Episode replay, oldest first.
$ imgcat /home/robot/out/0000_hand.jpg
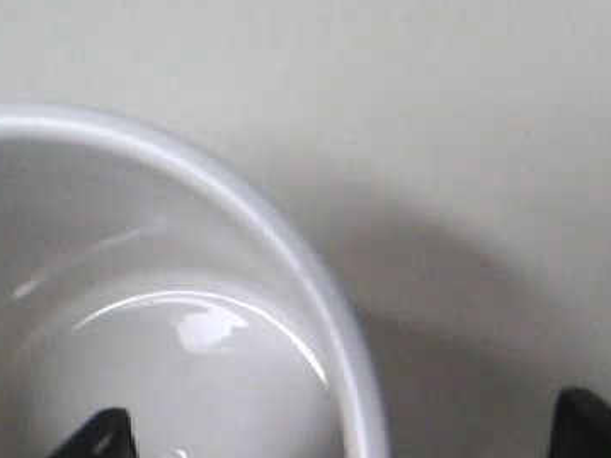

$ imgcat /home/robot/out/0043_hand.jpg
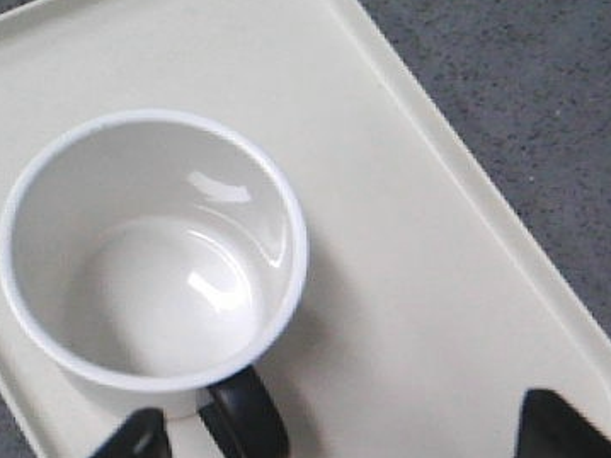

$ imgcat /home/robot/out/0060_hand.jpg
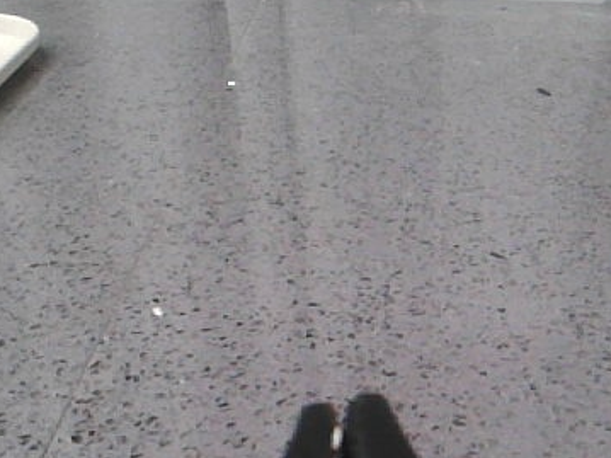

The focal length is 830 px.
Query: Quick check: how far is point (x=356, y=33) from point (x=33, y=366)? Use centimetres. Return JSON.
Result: {"value_cm": 34}
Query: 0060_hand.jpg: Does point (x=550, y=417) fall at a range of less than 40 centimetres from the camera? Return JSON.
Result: {"value": true}
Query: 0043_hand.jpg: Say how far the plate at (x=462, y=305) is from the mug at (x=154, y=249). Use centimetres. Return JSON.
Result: {"value_cm": 13}
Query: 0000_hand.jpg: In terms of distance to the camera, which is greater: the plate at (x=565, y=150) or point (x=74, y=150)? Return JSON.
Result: {"value": "plate at (x=565, y=150)"}
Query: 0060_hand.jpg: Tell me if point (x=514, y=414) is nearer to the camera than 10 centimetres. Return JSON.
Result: {"value": false}
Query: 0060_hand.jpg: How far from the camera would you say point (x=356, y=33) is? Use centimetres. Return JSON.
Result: {"value_cm": 51}
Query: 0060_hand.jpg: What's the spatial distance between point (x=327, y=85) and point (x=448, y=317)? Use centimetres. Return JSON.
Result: {"value_cm": 21}
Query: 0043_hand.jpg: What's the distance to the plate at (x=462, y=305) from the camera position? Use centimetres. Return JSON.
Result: {"value_cm": 36}
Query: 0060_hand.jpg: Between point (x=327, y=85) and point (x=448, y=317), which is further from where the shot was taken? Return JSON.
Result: {"value": "point (x=327, y=85)"}
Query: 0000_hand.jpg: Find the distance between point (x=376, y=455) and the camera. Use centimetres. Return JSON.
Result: {"value_cm": 10}
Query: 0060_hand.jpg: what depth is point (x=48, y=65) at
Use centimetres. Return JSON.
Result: {"value_cm": 44}
